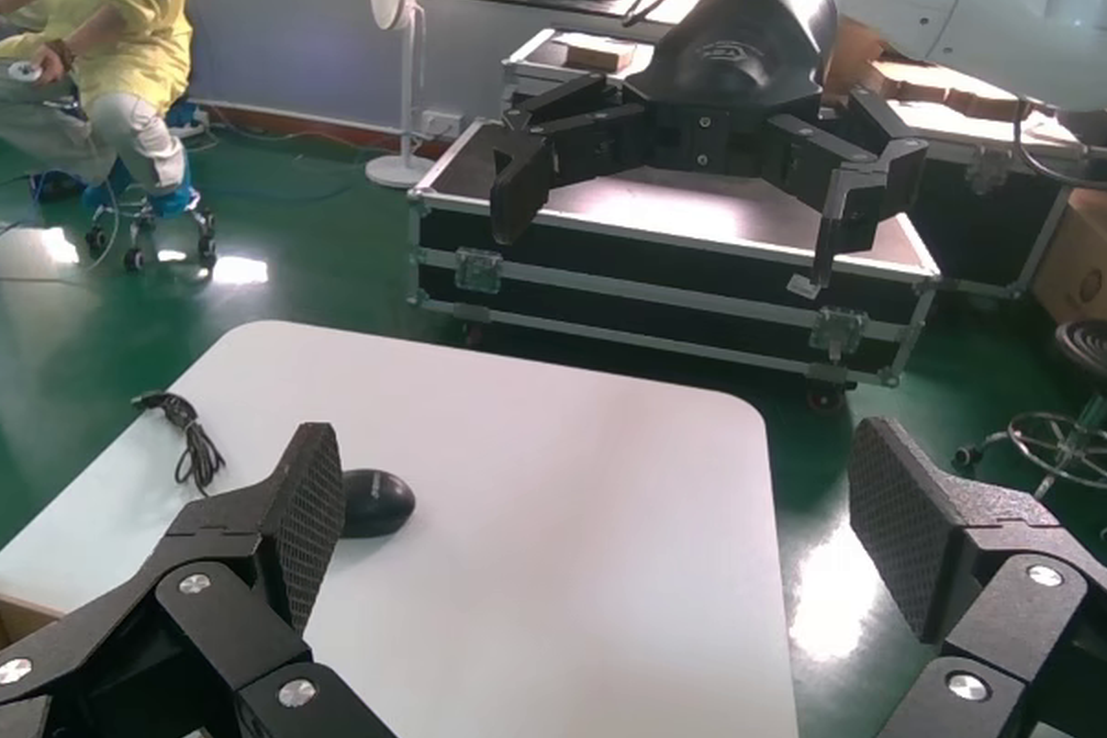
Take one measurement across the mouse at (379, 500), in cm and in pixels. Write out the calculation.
Physical span ≈ 5.0 cm
Endpoints: (379, 470), (379, 535)
Span in the image = 535 - 470 = 65 px
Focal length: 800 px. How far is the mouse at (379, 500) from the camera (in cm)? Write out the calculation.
Depth = focal length × physical span / span in the image = 800 × 5.0 / 65 = 61.5 cm
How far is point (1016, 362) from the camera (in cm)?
235.2
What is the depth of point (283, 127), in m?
3.623
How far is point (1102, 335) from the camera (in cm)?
173.7
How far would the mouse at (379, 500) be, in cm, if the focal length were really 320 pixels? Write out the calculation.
Depth = focal length × physical span / span in the image = 320 × 5.0 / 65 = 24.6 cm
